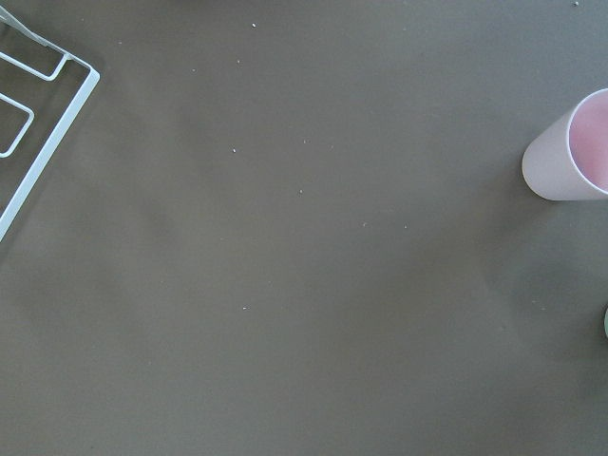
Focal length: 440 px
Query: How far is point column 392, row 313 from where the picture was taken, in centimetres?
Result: 37.0
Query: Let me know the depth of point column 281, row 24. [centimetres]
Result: 38.3
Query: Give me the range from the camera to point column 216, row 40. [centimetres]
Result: 38.1
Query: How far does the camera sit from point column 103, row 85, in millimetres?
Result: 376
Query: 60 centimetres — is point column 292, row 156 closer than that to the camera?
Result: yes
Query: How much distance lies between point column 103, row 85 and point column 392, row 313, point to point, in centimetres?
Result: 31.3
